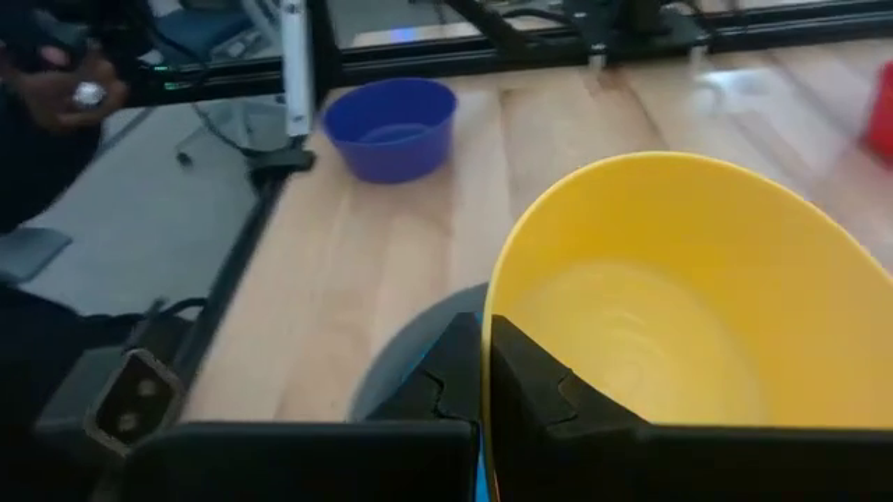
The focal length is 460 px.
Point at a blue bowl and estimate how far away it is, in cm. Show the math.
Position in the image: (388, 119)
Edges: (325, 131), (451, 131)
Size in pixels = 451 - 325 = 126 px
Physical size: about 11.0 cm
Depth = focal length * physical size / size in pixels = 460 * 11.0 / 126 = 40.2 cm
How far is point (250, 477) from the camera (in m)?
0.035
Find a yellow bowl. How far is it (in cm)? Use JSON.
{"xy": [684, 280], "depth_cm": 14.7}
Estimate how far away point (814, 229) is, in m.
0.126
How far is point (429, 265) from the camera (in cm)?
31.5
